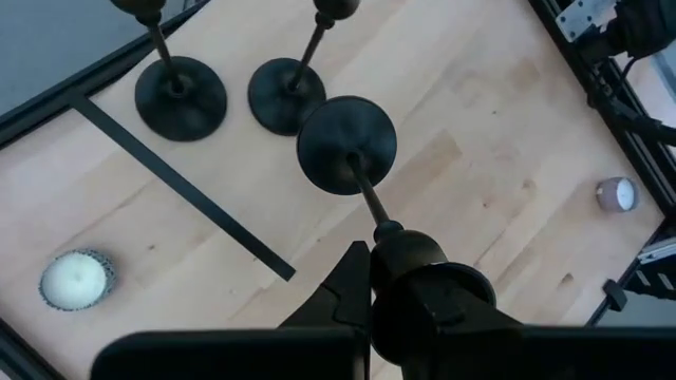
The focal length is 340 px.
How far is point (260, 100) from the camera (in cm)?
28.3
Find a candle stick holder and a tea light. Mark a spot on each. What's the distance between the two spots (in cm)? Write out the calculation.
Candle stick holder: at (287, 91), depth ≈ 28.2 cm
Tea light: at (78, 276), depth ≈ 34.6 cm
Gap in the image plane ≈ 28.1 cm
Depth gap = 34.6 - 28.2 = 6.4 cm
Total distance = √(gap in the image plane² + depth gap²) = √(28.1² + 6.4²) = 28.8 cm
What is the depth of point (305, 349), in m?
0.04
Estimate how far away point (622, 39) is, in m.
0.54
